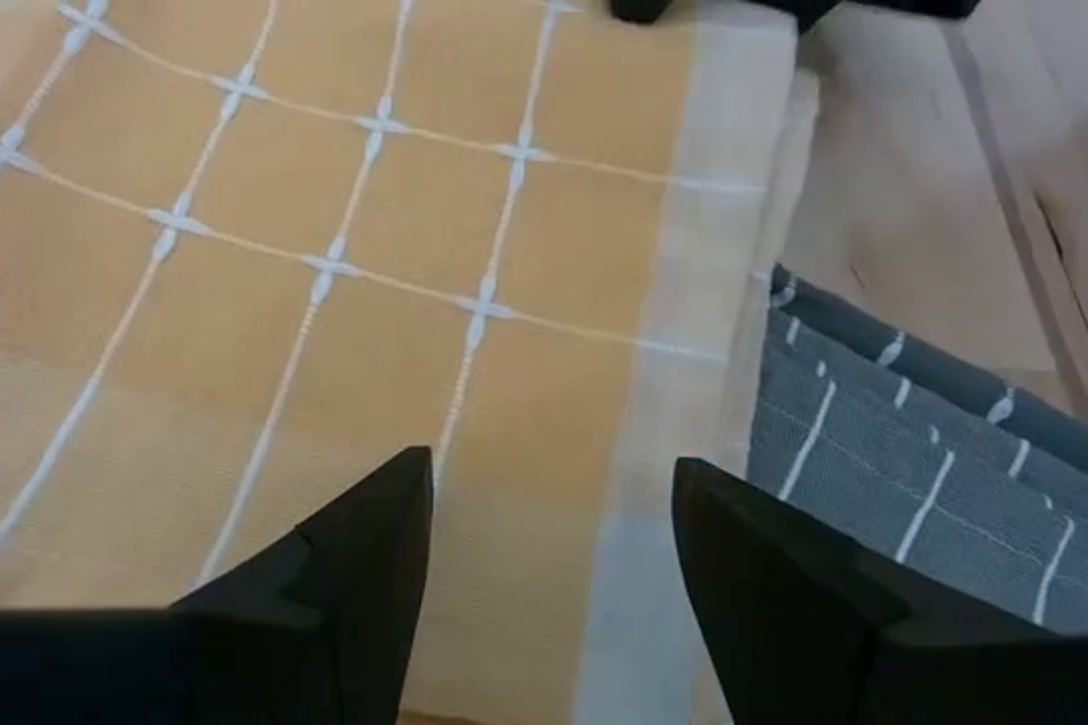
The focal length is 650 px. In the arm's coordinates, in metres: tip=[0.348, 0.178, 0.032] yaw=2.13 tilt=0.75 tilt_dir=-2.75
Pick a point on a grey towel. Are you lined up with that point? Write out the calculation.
Grey towel: pixel (913, 464)
Going straight down, the gripper lands at: (532, 496)
Gap right in the image ≈ 0.097 m
Gap up in the image ≈ 0.012 m
Image right, in the arm's axes = (cos(yaw), sin(yaw)) = (cos(2.13), sin(2.13)) = (-0.531, 0.848)
Image up, in the arm's axes = (-sin(yaw), cos(yaw)) = (-0.848, -0.531)
Move = gap right × image right + gap up × image up = 0.097 × (-0.531, 0.848) + 0.012 × (-0.848, -0.531) = (-0.062, 0.076) m
Target = tip + move = (0.348, 0.178) + (-0.062, 0.076) = (0.286, 0.254) m
Length of the move = √((-0.062)² + 0.076²) = 0.098 m
Lined up (within 0.02 m)? 0.098 ≥ 0.02, so no
